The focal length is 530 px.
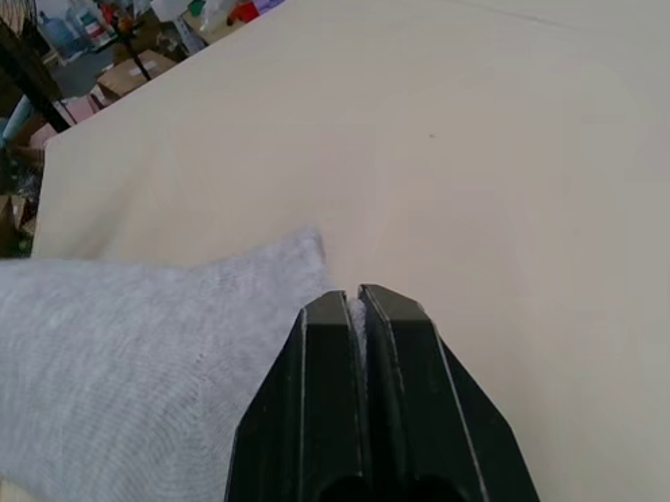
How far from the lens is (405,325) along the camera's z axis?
0.08 meters

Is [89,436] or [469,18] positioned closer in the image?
[89,436]

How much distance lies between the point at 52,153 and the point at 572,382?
0.55 metres

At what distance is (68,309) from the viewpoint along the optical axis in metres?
0.16

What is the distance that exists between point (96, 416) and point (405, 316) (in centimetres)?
9.9

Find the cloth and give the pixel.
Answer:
(120,382)

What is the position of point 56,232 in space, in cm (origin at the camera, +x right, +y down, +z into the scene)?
(-20.8, -1.4, 39.0)

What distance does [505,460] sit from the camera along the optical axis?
60 millimetres

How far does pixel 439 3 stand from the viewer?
39.3 centimetres

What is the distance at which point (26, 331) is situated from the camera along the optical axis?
0.527ft

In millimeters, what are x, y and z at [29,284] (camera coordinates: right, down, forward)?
(-103, 11, 175)

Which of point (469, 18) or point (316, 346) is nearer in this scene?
point (316, 346)

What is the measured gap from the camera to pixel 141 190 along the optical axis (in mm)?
381

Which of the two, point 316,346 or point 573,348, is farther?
point 573,348

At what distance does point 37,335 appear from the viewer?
0.522 feet

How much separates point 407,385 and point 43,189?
491 millimetres

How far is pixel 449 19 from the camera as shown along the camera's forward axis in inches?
14.42
